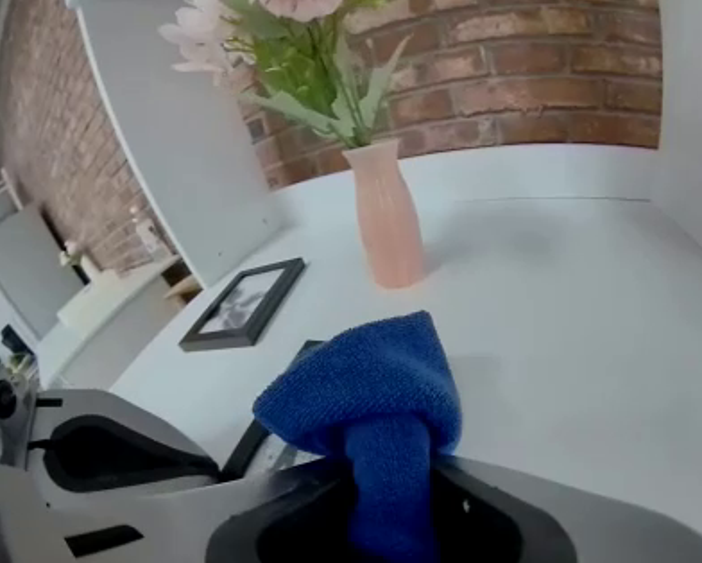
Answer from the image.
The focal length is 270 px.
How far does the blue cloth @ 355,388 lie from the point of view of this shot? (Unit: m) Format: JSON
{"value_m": 0.087}
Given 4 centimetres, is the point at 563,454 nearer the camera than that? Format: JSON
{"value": false}
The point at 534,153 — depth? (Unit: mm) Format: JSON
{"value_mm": 333}
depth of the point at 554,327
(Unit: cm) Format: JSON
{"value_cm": 16.0}
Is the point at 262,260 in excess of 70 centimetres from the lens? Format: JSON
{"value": false}
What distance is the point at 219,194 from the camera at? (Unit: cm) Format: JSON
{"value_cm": 46.3}
